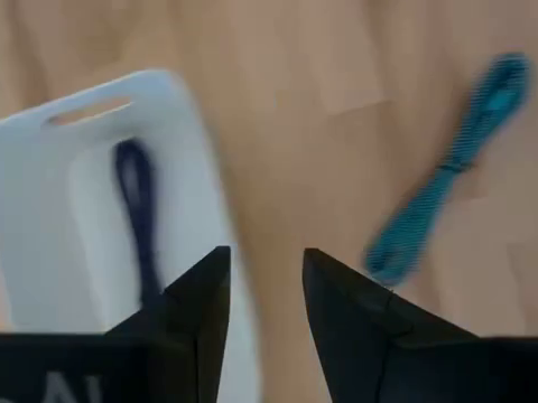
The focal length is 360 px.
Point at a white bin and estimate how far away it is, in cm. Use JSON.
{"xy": [59, 225], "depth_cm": 27.3}
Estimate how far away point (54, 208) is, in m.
0.271
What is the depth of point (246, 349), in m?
0.266
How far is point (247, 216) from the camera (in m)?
0.264
